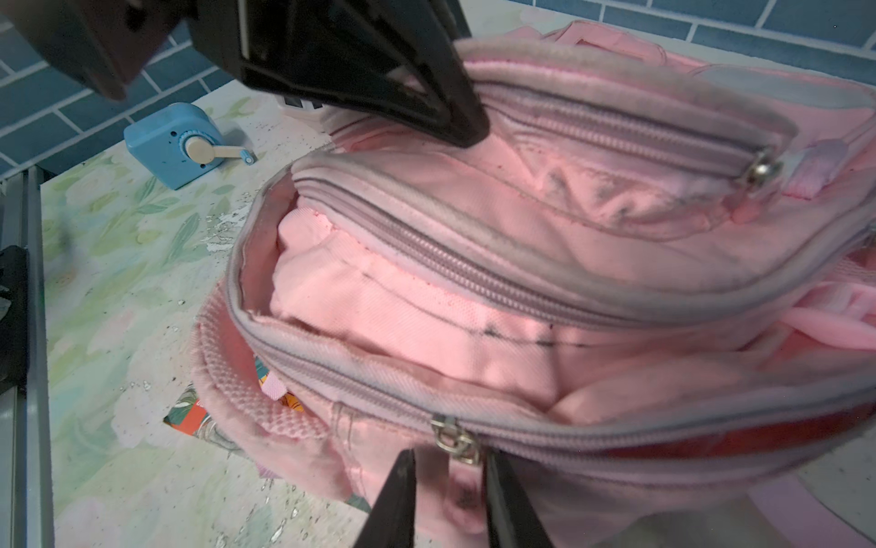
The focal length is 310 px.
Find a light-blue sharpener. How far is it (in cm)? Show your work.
Location: (174, 141)
Opposite edges: (159, 179), (211, 120)
Size in pixels = √((211 - 159)² + (179 - 120)²) = 79 px
Actual size ≈ 8.8 cm
Distance from the camera = focal length × actual size / size in pixels = 310 × 8.8 / 79 = 34.5 cm
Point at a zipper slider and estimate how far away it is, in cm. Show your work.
Location: (454, 438)
Opposite edges: (431, 419), (480, 460)
Size in pixels = √((480 - 431)² + (460 - 419)²) = 64 px
Actual size ≈ 1.7 cm
Distance from the camera = focal length × actual size / size in pixels = 310 × 1.7 / 64 = 8.2 cm
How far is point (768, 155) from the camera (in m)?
0.086
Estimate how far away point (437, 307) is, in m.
0.097
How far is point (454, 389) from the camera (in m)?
0.088
